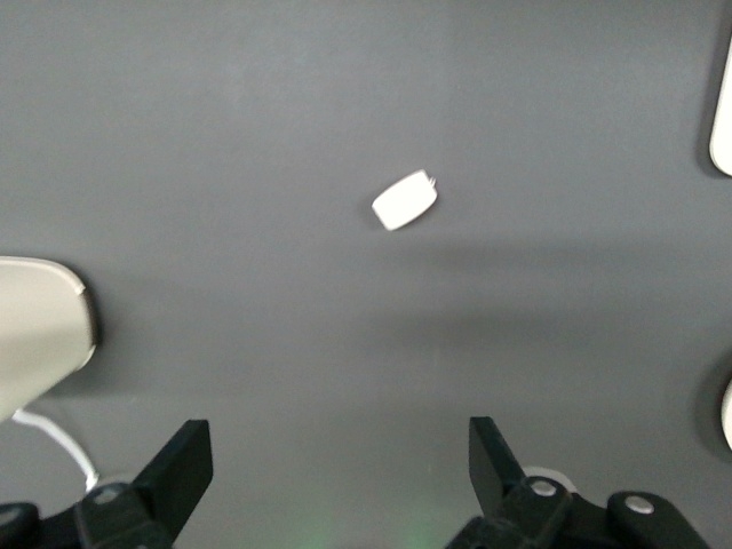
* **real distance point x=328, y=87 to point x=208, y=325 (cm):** 29.8
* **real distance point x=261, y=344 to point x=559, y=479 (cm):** 41.8
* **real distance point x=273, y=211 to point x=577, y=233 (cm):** 32.7
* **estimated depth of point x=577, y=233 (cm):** 47.5
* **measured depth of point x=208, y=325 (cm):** 52.0
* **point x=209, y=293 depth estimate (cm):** 50.8
